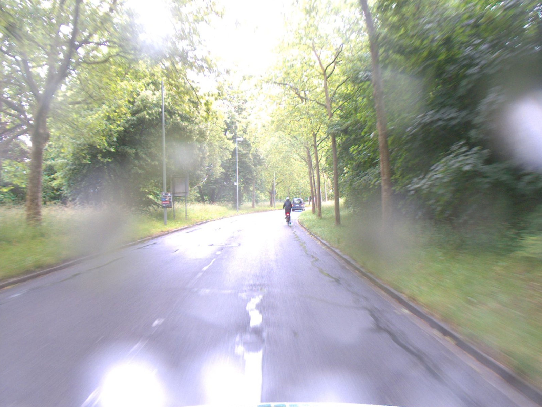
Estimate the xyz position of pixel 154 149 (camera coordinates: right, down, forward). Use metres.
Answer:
(-7.71, -3.39, 36.15)

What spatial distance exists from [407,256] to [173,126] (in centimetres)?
2669

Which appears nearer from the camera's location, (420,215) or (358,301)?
(358,301)

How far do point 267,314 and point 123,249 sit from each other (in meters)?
12.3

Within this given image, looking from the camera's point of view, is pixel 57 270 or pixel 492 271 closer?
pixel 492 271

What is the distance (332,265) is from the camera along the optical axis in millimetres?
13623

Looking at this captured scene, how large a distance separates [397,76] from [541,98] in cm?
618

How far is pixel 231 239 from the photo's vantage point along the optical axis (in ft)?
73.1

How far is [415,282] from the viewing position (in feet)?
29.2

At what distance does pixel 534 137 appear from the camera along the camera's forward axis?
1129cm

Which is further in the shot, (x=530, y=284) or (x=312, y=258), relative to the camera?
(x=312, y=258)

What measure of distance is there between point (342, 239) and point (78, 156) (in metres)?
21.9

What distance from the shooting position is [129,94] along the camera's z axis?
31457 mm

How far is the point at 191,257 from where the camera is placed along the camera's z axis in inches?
625

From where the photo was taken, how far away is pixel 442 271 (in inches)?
380

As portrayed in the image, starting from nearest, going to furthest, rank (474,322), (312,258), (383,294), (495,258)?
(474,322), (383,294), (495,258), (312,258)

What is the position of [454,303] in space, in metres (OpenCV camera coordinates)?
(2.41, 1.25, 7.19)

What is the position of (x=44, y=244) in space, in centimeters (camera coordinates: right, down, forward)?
(-721, 125, 1744)

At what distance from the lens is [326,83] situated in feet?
92.0

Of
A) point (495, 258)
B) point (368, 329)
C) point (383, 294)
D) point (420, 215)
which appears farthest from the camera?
point (420, 215)

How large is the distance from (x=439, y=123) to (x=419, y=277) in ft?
18.3

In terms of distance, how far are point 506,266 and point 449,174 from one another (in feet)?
8.52

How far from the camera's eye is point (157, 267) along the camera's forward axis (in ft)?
43.6
